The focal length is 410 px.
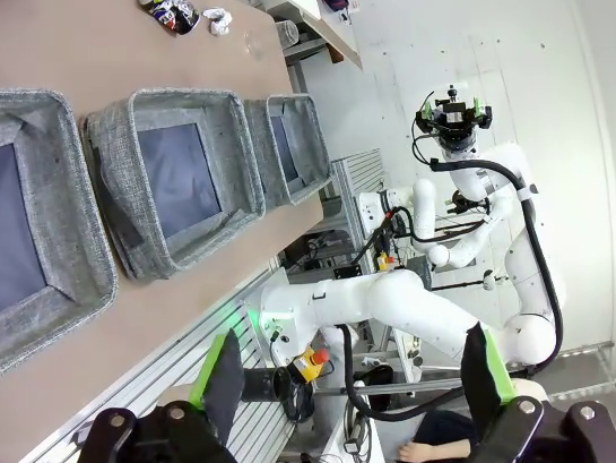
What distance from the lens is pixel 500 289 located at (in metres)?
3.526

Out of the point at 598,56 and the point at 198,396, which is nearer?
the point at 198,396

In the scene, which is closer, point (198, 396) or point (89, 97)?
point (198, 396)

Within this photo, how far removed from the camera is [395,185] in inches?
143.98

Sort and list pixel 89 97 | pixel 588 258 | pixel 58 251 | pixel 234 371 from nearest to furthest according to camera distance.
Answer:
pixel 234 371
pixel 58 251
pixel 89 97
pixel 588 258

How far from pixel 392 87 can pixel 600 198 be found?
6.929 ft

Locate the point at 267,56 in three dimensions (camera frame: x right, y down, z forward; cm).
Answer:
(-10.7, -44.4, 97.7)

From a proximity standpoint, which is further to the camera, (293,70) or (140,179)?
(293,70)

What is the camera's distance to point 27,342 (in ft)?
1.023

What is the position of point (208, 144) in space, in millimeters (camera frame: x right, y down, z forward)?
(-171, -149, 681)

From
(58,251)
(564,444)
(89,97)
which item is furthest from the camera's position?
(89,97)

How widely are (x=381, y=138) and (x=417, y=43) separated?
36.44 inches

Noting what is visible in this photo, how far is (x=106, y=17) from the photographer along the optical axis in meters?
0.490

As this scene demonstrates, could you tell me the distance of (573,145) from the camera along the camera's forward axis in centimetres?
294.5

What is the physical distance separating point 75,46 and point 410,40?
3.377 metres

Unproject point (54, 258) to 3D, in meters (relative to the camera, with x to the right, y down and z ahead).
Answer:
(-0.270, 0.028, 0.380)

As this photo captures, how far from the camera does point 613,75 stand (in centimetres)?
231.7

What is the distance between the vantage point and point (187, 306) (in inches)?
23.03

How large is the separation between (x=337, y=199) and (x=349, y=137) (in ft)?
5.357

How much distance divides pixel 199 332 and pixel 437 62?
323.0cm

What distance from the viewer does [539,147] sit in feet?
10.116

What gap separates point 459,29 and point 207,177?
10.670 feet

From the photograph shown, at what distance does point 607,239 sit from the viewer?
298.7 centimetres
